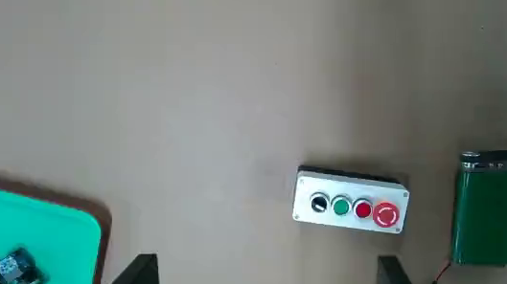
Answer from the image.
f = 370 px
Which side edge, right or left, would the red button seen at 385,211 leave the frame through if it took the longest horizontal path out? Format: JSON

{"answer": "left"}

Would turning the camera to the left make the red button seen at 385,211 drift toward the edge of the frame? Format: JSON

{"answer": "yes"}

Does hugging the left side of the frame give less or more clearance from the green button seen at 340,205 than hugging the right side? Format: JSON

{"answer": "more"}

